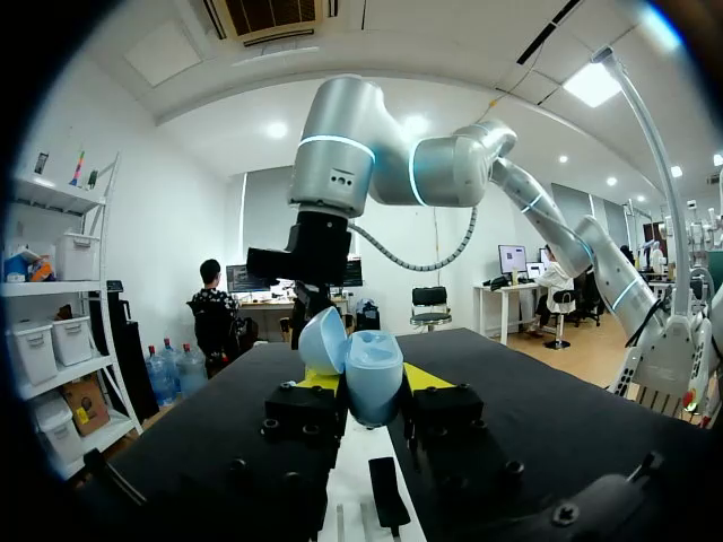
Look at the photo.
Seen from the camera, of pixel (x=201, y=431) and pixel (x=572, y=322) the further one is pixel (x=572, y=322).
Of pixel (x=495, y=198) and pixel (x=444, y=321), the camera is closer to pixel (x=444, y=321).
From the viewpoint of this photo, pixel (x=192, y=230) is 6.8 feet away.
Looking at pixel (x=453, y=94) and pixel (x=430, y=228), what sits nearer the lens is pixel (x=453, y=94).
